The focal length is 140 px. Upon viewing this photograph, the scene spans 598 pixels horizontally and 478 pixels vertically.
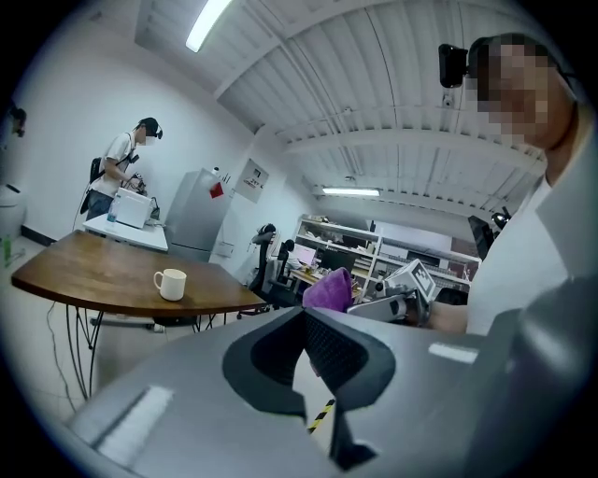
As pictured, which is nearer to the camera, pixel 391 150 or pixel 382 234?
pixel 391 150

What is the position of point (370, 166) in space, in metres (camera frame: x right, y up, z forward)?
(1.477, 1.545, 2.696)

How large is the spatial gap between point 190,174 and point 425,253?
4.444 meters

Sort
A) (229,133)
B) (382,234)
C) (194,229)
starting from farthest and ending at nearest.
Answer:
(382,234), (229,133), (194,229)

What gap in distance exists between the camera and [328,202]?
15.012 feet

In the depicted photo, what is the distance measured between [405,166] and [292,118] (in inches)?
92.37

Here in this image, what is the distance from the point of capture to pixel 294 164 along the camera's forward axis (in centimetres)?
339.4

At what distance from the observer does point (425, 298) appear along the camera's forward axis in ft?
0.590

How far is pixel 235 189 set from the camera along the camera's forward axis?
7.078ft

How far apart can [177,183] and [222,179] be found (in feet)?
2.210

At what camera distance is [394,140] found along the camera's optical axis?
5.228ft

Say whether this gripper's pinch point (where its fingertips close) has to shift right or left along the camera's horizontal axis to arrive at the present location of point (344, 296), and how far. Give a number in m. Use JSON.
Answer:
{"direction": "right", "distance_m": 0.048}

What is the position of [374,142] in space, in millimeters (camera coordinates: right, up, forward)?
(1099, 1462, 1778)

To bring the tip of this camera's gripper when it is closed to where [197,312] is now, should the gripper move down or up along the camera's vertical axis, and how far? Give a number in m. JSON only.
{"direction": "down", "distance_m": 0.231}

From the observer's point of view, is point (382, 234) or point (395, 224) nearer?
point (382, 234)

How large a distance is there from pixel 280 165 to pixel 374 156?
6.458ft

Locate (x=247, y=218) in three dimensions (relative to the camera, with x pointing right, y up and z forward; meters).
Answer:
(-1.023, 0.350, 2.504)

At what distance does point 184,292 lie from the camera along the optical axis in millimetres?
473

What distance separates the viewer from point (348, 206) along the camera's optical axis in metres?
4.202

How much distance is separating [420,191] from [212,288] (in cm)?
416.8

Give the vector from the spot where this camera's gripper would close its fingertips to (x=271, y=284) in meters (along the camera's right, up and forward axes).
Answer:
(-0.367, -0.491, 1.466)

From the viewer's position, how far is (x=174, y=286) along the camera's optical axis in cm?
38.9

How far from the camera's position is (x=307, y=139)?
8.258 ft

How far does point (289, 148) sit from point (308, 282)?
8.962 ft

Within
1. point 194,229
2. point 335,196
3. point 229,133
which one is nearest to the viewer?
point 194,229

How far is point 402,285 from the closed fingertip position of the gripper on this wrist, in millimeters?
201
